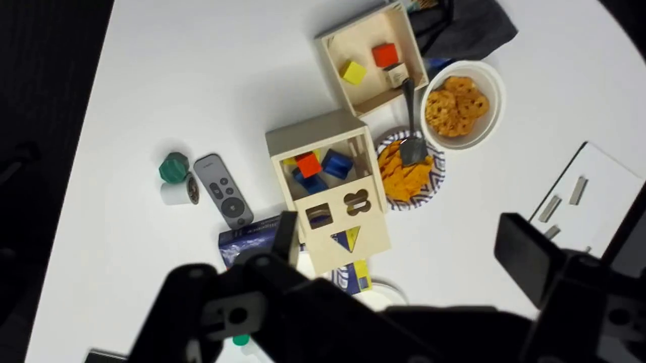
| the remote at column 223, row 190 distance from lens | 62.9 centimeters. |
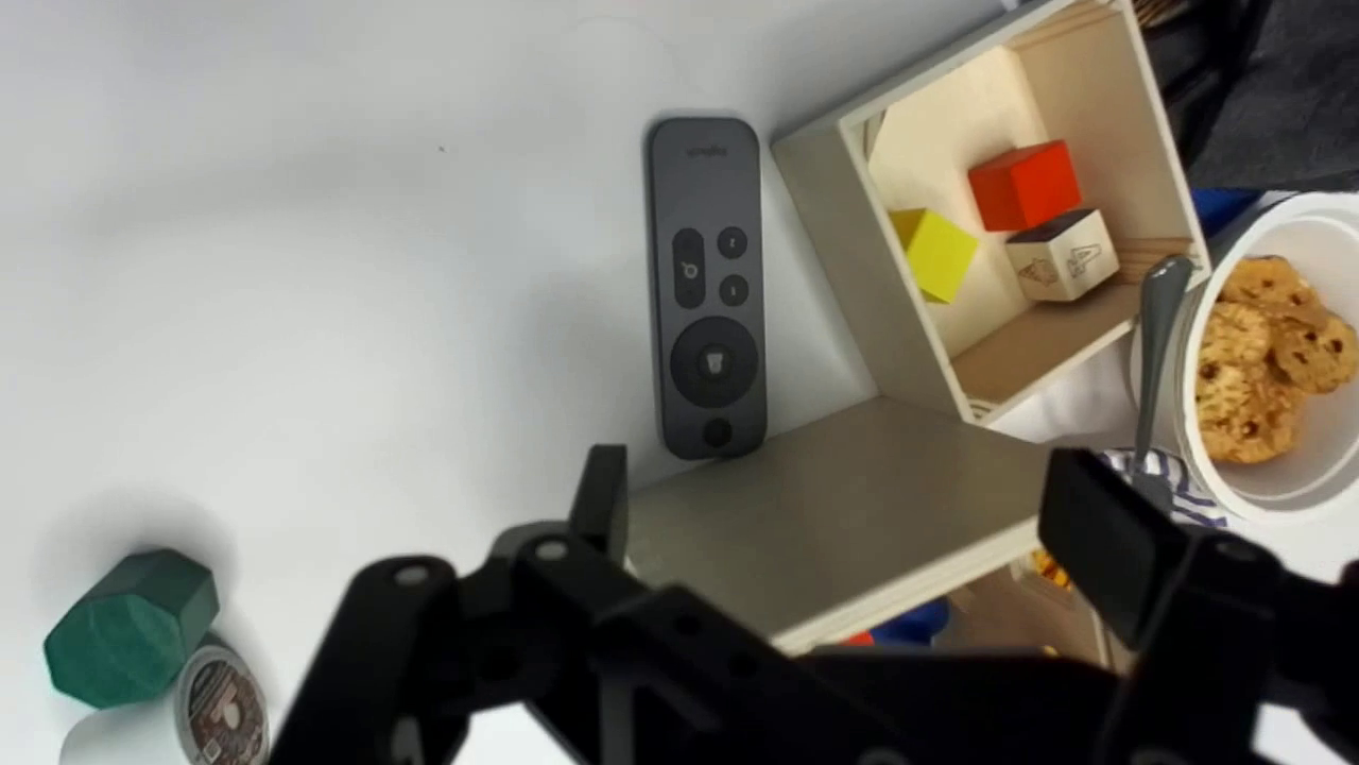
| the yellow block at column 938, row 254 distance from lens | 32.2 centimeters. |
